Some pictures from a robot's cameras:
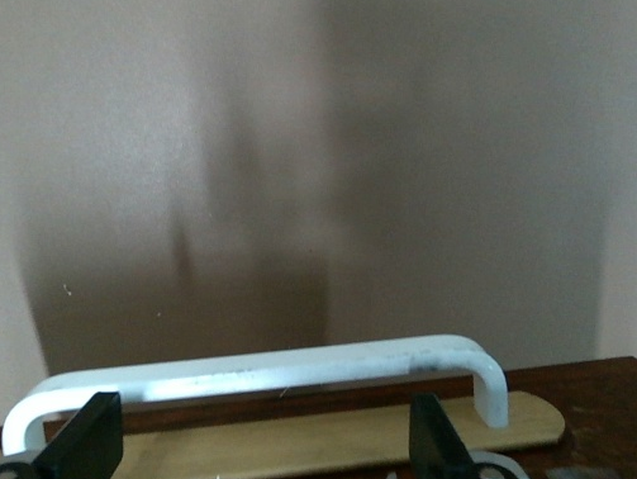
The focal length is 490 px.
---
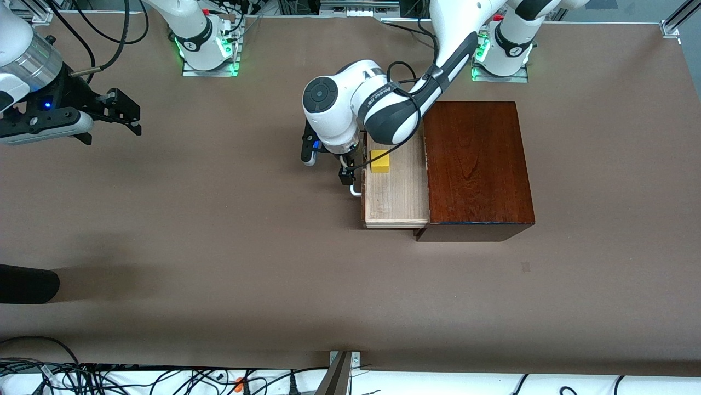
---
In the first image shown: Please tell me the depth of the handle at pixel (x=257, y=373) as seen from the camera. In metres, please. The camera is 0.169 m from the handle at pixel (x=257, y=373).
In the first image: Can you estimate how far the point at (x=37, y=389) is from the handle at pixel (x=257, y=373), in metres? 0.076 m
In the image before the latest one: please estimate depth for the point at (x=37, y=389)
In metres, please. I'd estimate 0.166 m.
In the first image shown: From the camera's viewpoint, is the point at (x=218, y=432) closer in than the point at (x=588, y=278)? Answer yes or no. yes
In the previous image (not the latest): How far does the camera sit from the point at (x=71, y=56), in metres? The camera is 0.249 m from the point at (x=71, y=56).
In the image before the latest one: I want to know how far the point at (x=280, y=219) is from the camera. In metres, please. The point at (x=280, y=219) sits about 0.289 m away.
